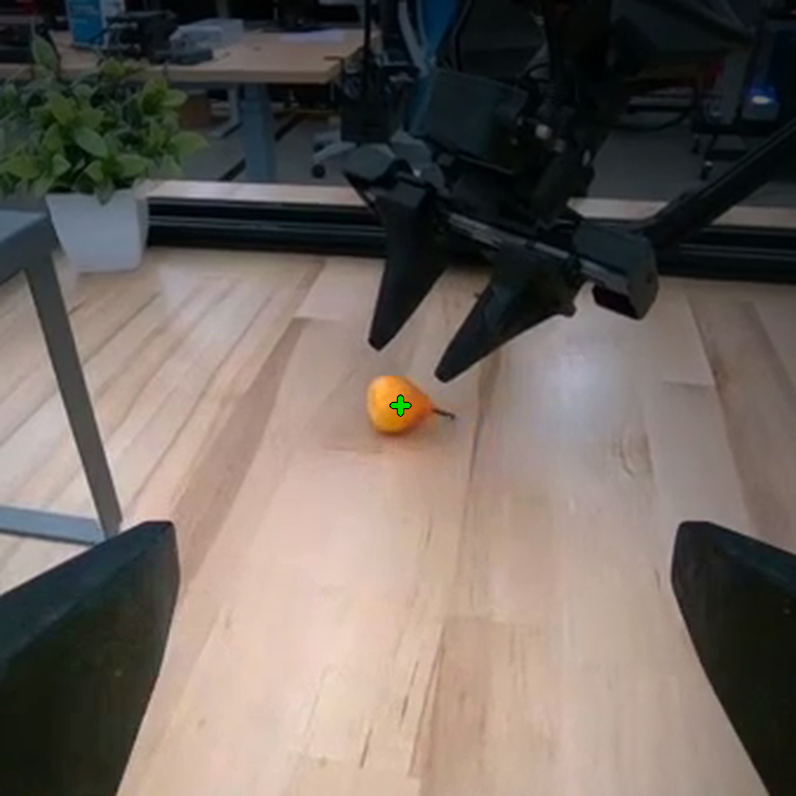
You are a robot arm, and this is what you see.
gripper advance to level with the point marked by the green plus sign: 29.5 cm
